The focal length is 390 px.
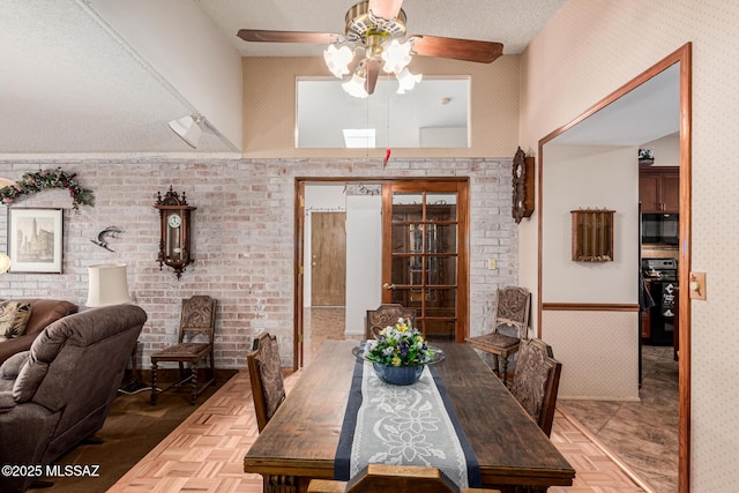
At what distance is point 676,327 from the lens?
4.42m

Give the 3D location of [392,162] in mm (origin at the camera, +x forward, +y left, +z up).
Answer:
(3879, -227, 849)

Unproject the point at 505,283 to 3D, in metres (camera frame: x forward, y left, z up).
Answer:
(3.87, -1.36, -0.37)

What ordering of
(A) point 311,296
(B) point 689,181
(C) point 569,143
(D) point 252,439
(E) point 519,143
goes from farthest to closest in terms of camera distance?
(A) point 311,296 > (E) point 519,143 > (C) point 569,143 > (D) point 252,439 > (B) point 689,181

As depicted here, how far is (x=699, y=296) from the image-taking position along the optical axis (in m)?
1.61

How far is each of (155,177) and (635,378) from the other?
4.90 meters

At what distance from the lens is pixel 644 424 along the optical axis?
2932 millimetres

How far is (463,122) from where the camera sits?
399 centimetres

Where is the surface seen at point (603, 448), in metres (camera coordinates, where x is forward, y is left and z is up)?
(2.53, -1.54, -1.33)

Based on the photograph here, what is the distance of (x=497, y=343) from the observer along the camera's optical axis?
3396mm

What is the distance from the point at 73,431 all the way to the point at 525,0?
13.8 ft

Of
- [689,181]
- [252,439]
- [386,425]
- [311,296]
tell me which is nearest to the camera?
[386,425]

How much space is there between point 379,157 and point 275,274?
62.2 inches

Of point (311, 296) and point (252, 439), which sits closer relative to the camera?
point (252, 439)

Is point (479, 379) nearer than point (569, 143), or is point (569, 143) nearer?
point (479, 379)

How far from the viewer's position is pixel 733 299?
1462mm

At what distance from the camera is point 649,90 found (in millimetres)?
2127

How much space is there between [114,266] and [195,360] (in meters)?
1.08

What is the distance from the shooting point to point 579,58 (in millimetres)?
2654

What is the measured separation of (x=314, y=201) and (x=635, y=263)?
5818mm

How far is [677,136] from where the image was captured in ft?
16.3

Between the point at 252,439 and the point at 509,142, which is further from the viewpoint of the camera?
the point at 509,142

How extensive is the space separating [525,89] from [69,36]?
3468 mm
